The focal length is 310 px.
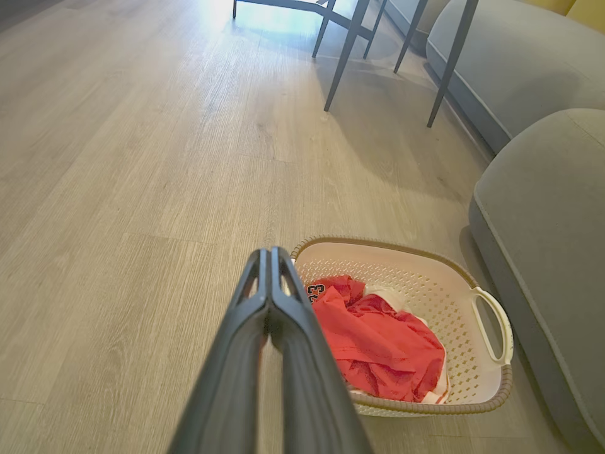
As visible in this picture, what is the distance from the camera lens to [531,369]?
1.938 ft

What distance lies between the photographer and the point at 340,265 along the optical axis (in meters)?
0.53

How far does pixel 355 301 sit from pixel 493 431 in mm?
299

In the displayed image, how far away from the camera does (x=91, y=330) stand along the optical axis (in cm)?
45.5

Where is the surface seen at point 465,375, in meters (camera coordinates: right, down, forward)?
(0.227, 0.208, 0.447)

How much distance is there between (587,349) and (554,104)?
71.0cm

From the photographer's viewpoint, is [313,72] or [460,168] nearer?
[460,168]

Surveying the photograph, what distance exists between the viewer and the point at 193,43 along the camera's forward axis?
1.23 meters

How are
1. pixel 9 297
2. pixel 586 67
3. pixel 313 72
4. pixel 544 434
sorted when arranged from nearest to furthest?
pixel 9 297 < pixel 544 434 < pixel 586 67 < pixel 313 72

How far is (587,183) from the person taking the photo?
1.614ft

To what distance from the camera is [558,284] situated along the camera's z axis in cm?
50.2

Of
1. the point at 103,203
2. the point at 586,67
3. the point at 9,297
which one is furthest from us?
the point at 586,67

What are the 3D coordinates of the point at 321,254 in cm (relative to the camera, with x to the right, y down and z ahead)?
(2.9, 4.4, 50.6)

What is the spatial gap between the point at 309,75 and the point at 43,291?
3.782ft

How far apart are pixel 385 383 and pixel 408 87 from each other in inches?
51.04

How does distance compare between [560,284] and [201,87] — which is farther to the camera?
[201,87]

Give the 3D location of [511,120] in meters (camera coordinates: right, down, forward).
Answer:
(0.655, -0.337, 0.987)

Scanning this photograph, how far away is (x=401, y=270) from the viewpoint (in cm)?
53.9

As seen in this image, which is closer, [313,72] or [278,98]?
[278,98]

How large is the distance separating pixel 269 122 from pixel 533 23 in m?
1.00

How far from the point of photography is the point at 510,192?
0.62 m

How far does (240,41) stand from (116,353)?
137.2 centimetres

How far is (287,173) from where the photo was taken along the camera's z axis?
0.82m
